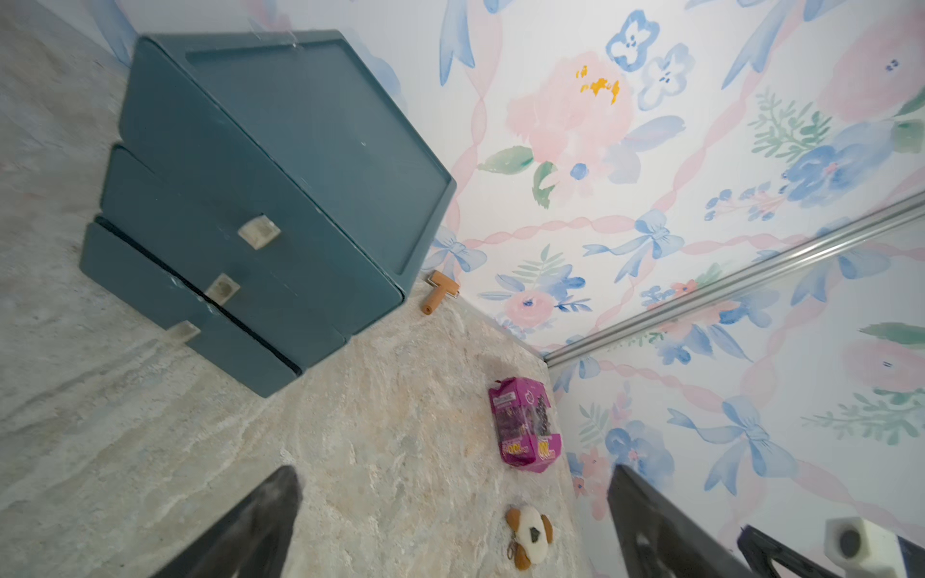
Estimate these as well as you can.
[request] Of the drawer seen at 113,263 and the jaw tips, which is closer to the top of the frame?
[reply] The drawer seen at 113,263
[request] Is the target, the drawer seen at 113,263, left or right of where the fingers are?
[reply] Left
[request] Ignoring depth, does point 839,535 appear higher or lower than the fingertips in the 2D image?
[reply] Lower
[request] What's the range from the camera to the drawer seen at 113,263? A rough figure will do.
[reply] Around 25cm
